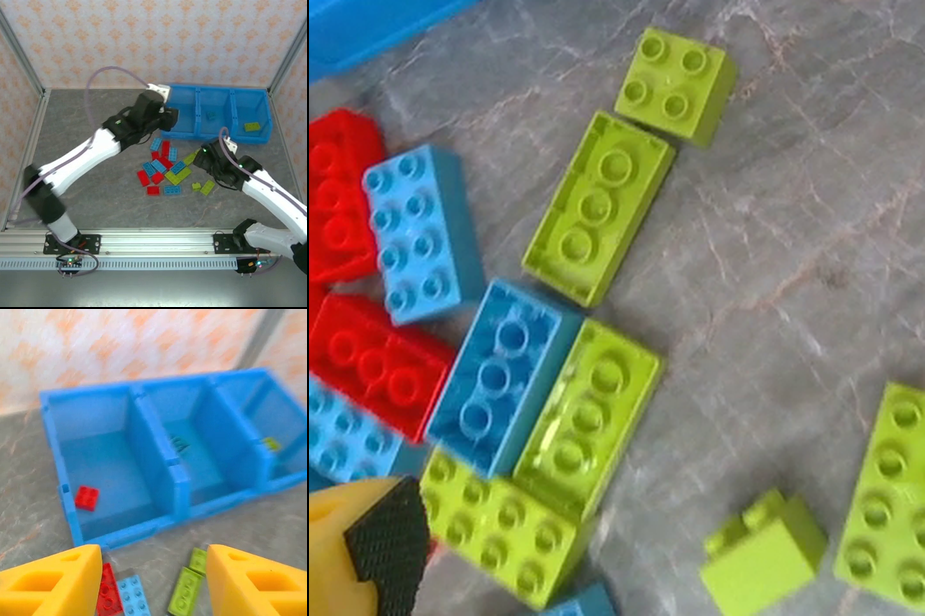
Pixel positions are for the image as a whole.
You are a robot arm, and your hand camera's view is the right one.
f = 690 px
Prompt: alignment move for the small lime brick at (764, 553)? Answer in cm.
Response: right by 1.8, down by 9.5

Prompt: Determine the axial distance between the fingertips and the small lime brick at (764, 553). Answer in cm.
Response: 7.3

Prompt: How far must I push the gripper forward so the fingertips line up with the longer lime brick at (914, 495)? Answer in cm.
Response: 8.7

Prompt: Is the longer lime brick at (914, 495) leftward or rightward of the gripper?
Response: right

